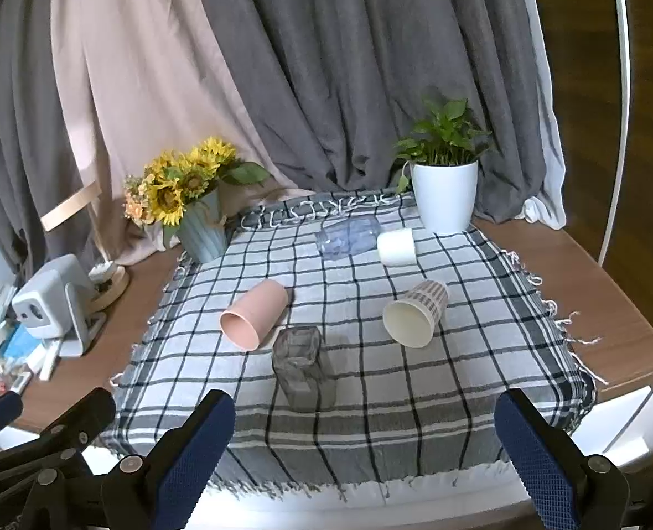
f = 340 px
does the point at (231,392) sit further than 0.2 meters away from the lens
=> yes
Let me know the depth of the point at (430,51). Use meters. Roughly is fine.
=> 0.59 meters
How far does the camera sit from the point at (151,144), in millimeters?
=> 747 millimeters
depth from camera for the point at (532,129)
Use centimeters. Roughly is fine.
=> 56 centimeters
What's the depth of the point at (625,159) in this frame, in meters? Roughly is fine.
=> 0.38 meters
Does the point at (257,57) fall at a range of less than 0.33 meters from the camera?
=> no
